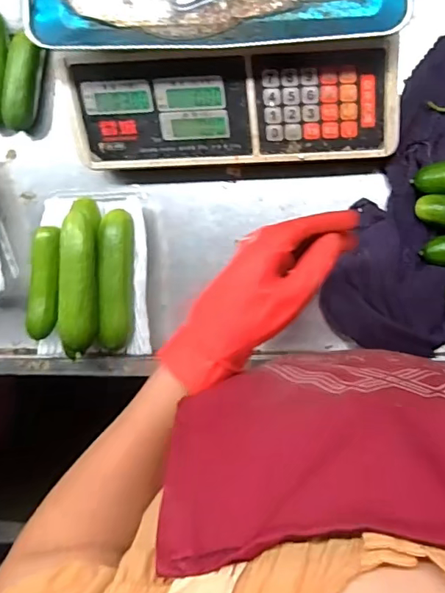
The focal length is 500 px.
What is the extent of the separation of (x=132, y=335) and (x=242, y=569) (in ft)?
1.055

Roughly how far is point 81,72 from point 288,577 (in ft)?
1.448

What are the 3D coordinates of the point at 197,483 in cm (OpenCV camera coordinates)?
(-1.0, 9.2, 27.6)

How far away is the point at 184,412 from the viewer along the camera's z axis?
321mm

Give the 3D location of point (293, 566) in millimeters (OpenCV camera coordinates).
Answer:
(33, 114, 229)

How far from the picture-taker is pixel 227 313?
1.168ft

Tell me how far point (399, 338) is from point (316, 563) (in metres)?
0.273

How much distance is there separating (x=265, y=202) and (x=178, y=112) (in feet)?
0.416

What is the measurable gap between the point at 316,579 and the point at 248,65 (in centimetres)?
39.5

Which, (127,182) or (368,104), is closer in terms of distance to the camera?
(368,104)

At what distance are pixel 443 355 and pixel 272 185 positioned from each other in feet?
0.825

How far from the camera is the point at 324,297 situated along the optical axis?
50.3 cm

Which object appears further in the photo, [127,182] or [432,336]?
[127,182]

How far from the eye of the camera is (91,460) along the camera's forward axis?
39.8 cm

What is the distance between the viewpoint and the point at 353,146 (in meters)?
0.459

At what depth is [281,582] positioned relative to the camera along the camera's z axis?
22.5cm

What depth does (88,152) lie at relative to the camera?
51.6 centimetres

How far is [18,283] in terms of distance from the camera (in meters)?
0.578

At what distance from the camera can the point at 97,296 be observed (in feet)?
1.657

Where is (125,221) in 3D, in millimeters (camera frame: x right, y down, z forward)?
(-93, -80, 518)
